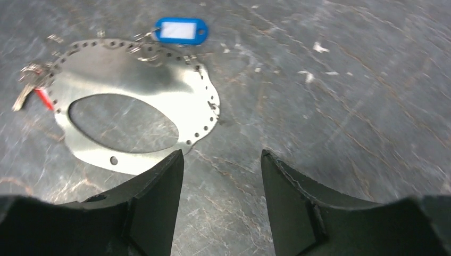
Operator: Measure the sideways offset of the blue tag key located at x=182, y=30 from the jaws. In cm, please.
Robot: 3.5 cm to the left.
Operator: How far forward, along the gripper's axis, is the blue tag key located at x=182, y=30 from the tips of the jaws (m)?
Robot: About 0.109 m.
